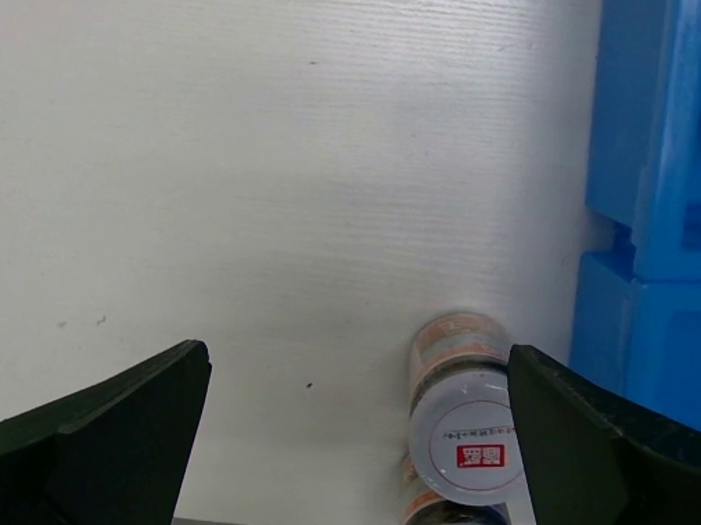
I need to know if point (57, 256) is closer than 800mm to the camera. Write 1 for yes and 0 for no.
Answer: 1
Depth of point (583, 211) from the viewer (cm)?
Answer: 29.1cm
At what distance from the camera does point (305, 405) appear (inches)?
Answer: 13.1in
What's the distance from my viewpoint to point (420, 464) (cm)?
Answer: 23.1cm
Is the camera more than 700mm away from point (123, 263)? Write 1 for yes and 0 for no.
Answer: 0
